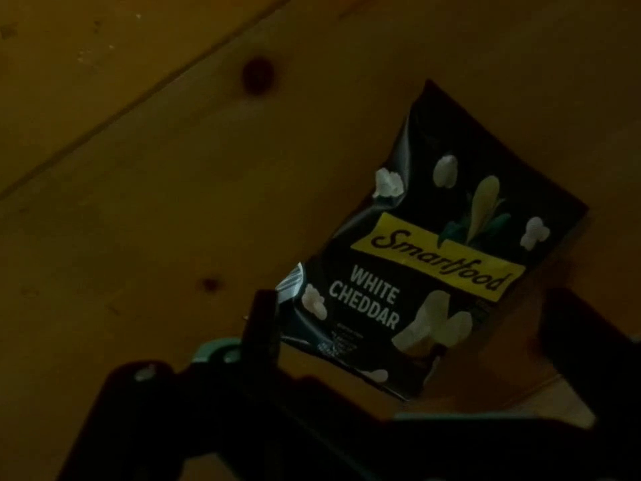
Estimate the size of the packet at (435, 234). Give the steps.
True span ≈ 14.7 cm
Edges: (333, 362), (506, 147)
Apparent span = √((506 − 333)² + (362 − 147)²) = 276 px
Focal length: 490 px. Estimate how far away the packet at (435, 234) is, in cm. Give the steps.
Distance from the camera = focal length × true span ÷ apparent span = 490 × 14.7 ÷ 276 = 26.1 cm
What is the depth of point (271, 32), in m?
0.236
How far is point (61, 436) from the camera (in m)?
0.325
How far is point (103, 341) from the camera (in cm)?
29.7
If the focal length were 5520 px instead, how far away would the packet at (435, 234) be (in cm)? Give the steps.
Distance from the camera = focal length × true span ÷ apparent span = 5520 × 14.7 ÷ 276 = 294.0 cm
